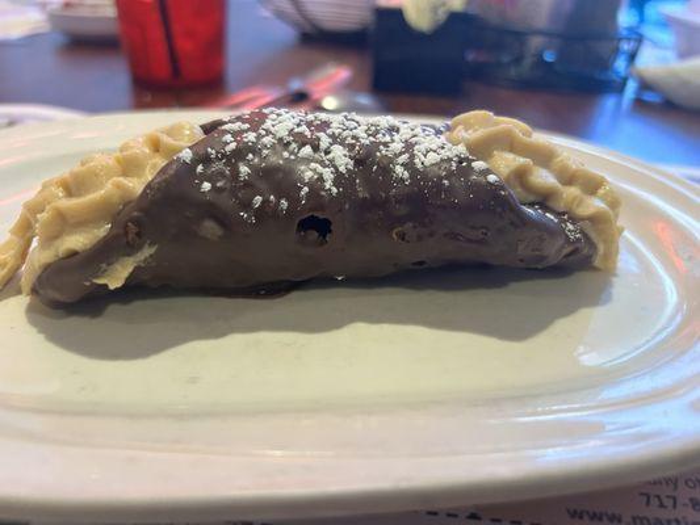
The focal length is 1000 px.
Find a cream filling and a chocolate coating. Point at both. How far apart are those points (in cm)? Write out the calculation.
Cream filling: pixel (544, 176), depth ≈ 24.3 cm
Chocolate coating: pixel (318, 209), depth ≈ 22.5 cm
Offset in the image plane ≈ 5.5 cm
Depth offset = 24.3 - 22.5 = 1.8 cm
Straight-line distance = √(offset in the image plane² + depth offset²) = √(5.5² + 1.8²) = 5.8 cm
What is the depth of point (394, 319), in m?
0.233
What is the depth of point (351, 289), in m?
0.242
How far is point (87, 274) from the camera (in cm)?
22.0
